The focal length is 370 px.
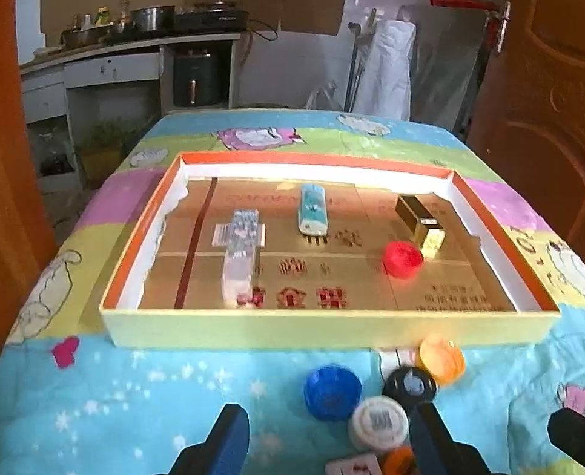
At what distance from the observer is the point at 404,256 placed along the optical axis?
27.8 centimetres

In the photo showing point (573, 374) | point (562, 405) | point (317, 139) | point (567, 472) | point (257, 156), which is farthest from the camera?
point (317, 139)

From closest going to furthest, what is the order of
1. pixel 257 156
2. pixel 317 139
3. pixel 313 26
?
pixel 257 156
pixel 317 139
pixel 313 26

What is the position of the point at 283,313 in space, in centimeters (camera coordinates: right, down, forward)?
(-0.5, 4.0, 19.3)

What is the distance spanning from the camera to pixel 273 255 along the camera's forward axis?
0.283 metres

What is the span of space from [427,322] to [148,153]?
1.365ft

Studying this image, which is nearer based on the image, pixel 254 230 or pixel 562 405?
pixel 562 405

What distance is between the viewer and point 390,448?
0.152 metres

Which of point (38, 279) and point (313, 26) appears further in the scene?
point (313, 26)

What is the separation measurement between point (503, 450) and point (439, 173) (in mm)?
306

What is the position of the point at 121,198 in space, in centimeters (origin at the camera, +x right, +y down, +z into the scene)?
(-17.6, -4.6, 35.6)

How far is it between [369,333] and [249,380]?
74mm

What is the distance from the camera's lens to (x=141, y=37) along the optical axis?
4.734ft

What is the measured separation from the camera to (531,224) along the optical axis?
383 millimetres

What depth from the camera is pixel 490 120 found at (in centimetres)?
99.7

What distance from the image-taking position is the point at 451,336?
21.0 cm

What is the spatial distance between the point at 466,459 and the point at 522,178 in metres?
0.957

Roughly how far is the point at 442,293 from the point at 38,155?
2174mm

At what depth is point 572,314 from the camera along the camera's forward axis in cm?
25.5

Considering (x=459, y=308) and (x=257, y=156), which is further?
(x=257, y=156)

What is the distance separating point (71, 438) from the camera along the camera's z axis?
0.151 meters

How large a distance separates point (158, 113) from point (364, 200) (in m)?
1.772

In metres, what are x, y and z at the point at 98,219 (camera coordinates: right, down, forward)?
(-0.184, -0.025, 0.321)
